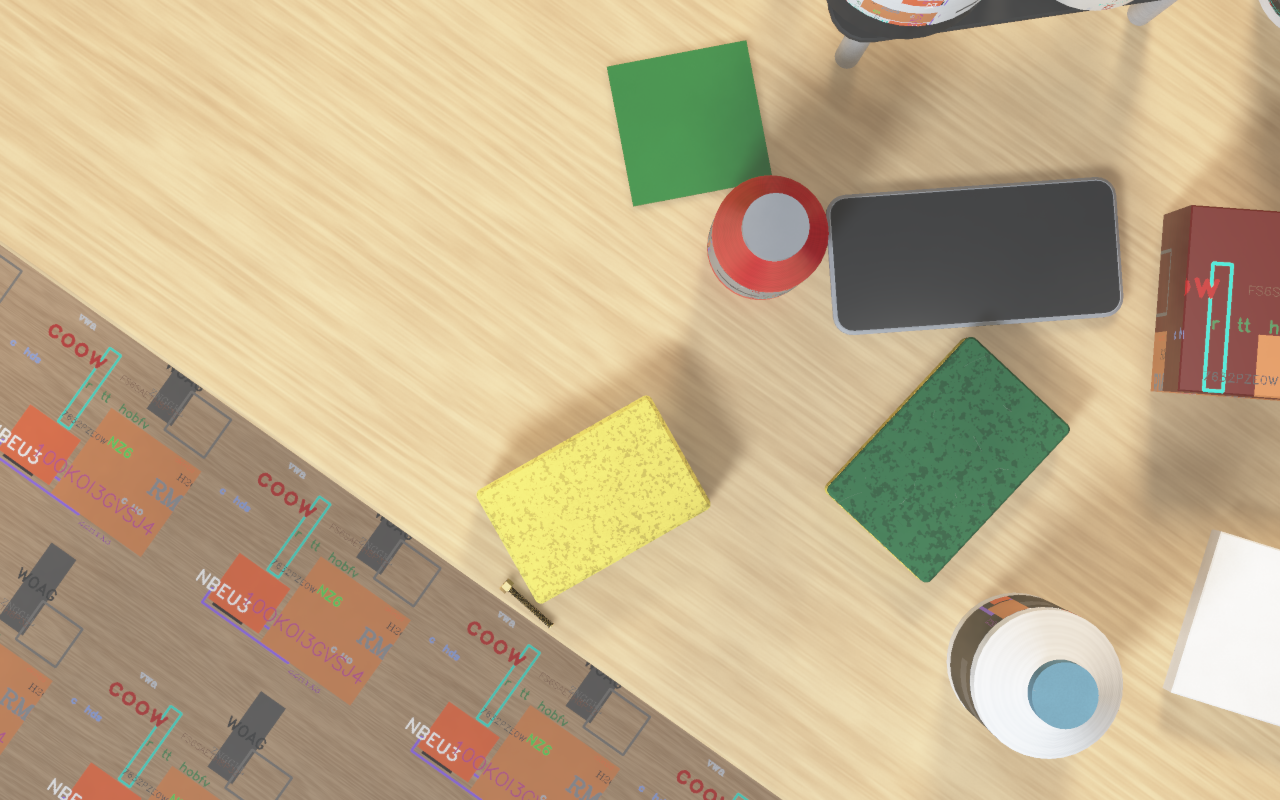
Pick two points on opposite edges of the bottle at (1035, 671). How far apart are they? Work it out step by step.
Real span ≈ 6.8 cm
Opposite edges: (985, 726), (1085, 619)
Span in the image = √((1085 - 985)² + (726 - 619)²) = 146 px
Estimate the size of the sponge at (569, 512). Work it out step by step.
Real span ≈ 9.8 cm
Opposite edges: (507, 548), (680, 450)
Span in the image = √((680 - 507)² + (548 - 450)²) = 199 px
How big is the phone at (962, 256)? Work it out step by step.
Real span ≈ 14.7 cm
Opposite edges: (829, 266), (1119, 245)
Span in the image = √((1119 - 829)² + (266 - 245)²) = 291 px
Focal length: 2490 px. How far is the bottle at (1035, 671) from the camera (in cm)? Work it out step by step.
Depth = focal length × real span / span in the image = 2490 × 6.8 / 146 = 116.0 cm
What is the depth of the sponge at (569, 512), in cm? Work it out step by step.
Depth = focal length × real span / span in the image = 2490 × 9.8 / 199 = 122.6 cm
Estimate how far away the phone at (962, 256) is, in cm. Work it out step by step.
Depth = focal length × real span / span in the image = 2490 × 14.7 / 291 = 125.8 cm
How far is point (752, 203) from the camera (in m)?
1.12
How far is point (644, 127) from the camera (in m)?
1.26
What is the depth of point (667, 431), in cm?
122.6
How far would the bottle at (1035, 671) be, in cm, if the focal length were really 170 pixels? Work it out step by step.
Depth = focal length × real span / span in the image = 170 × 6.8 / 146 = 7.9 cm
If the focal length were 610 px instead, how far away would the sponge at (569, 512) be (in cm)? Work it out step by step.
Depth = focal length × real span / span in the image = 610 × 9.8 / 199 = 30.0 cm
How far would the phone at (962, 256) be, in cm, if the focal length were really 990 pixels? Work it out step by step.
Depth = focal length × real span / span in the image = 990 × 14.7 / 291 = 50.0 cm
